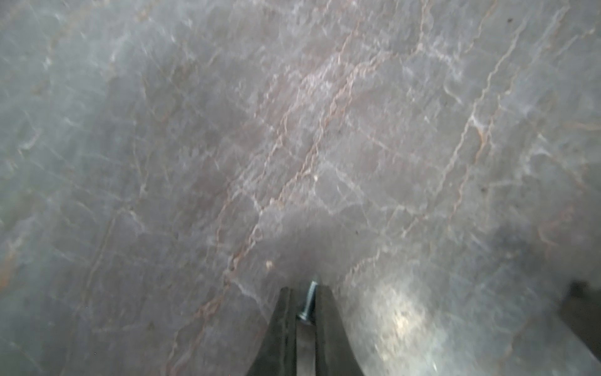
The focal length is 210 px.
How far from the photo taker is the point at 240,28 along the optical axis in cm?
11.4

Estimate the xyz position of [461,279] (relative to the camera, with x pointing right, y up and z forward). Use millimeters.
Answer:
(73, -42, 97)

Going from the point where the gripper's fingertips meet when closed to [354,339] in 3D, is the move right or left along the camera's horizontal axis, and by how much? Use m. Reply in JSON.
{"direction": "right", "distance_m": 0.023}

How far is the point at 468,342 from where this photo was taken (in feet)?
0.31

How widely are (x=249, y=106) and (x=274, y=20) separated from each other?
1.85 inches

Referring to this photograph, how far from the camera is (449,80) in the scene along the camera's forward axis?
0.11 m

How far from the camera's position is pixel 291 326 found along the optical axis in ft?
0.24

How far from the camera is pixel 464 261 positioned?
0.10 m

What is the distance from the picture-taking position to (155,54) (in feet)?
0.38

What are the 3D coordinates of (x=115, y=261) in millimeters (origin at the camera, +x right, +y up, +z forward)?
(-93, -37, 104)

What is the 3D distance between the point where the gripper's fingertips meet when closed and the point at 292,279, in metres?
0.01

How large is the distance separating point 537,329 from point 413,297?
5.5 cm

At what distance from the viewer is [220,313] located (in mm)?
99

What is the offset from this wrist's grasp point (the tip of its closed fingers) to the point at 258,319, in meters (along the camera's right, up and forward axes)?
(-0.021, -0.010, 0.003)

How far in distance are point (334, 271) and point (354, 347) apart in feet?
0.11

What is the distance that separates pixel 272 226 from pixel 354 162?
0.05 meters

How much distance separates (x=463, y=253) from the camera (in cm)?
9.8

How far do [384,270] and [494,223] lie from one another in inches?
2.21

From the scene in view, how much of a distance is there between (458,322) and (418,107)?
9.6 cm

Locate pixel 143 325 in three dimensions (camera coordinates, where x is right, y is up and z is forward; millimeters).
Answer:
(-77, -64, 100)

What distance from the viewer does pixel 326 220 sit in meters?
0.10

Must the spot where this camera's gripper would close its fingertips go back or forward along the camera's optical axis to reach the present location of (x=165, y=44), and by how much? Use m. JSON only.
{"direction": "forward", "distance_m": 0.020}
